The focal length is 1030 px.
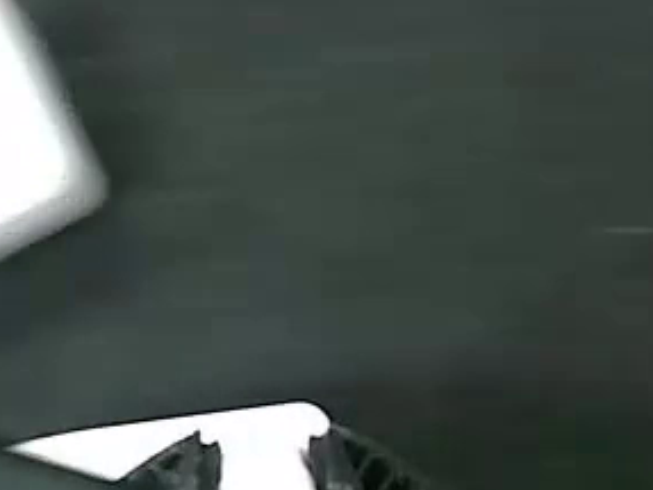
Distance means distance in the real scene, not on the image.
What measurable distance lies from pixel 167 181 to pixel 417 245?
0.036 m

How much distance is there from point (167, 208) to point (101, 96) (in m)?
0.018

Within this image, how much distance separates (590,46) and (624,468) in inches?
2.31

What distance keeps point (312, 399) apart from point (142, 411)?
0.024 metres

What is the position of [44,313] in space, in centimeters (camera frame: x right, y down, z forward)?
(-3.9, 1.0, 14.4)

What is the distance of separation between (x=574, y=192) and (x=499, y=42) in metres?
0.024

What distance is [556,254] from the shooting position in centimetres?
14.4

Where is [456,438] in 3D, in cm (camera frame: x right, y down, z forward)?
(1.8, 2.7, 14.1)

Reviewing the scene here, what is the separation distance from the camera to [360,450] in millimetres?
127

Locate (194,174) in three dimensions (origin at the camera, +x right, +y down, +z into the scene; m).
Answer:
(-0.018, -0.010, 0.146)

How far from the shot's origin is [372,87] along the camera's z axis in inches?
5.79

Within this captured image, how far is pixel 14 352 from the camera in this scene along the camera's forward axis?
144mm

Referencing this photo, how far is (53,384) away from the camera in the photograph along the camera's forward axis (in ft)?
0.470

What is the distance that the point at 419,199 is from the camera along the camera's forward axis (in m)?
0.145

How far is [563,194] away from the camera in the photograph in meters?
0.145

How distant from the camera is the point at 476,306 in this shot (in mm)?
143

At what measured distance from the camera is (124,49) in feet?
0.487
